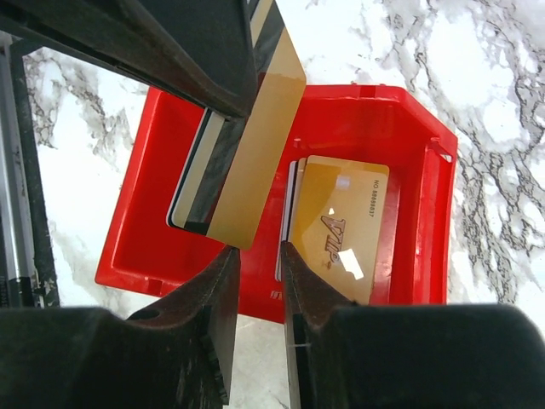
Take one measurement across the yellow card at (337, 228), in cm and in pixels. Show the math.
Real size: about 5.5 cm
Endpoints: (292, 222), (378, 235)
Apparent size = sqrt((378 - 292)^2 + (235 - 222)^2) = 87 px
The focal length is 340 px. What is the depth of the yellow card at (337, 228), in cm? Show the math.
Depth = focal length * real size / apparent size = 340 * 5.5 / 87 = 21.5 cm
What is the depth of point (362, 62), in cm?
25.8
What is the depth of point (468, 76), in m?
0.239
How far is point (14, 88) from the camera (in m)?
0.323
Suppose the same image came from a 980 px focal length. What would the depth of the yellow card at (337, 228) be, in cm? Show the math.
Depth = focal length * real size / apparent size = 980 * 5.5 / 87 = 62.0 cm
